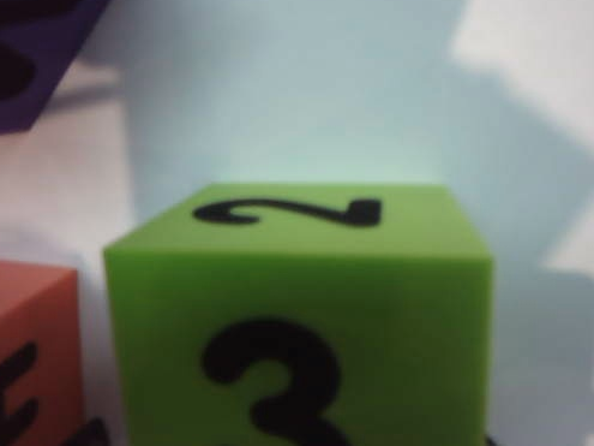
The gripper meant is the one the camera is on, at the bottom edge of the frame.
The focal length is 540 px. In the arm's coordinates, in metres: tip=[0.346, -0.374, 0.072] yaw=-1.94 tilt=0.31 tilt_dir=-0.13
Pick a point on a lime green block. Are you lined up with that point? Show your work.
Lime green block: pixel (300, 325)
Spot straight below the gripper: (307, 359)
Offset right in the picture ≈ 0.006 m
Offset up in the picture ≈ 0.030 m
Picture right, in the arm's axes = (cos(yaw), sin(yaw)) = (cos(-1.94), sin(-1.94)) = (-0.361, -0.933)
Picture up, in the arm's axes = (-sin(yaw), cos(yaw)) = (0.933, -0.361)
Move = offset right × picture right + offset up × picture up = 0.006 × (-0.361, -0.933) + 0.030 × (0.933, -0.361) = (0.026, -0.016) m
Target = tip + move = (0.346, -0.374) + (0.026, -0.016) = (0.372, -0.390) m
Length of the move = √(0.026² + (-0.016)²) = 0.031 m
Lined up (within 0.02 m)? 0.031 ≥ 0.02, so no
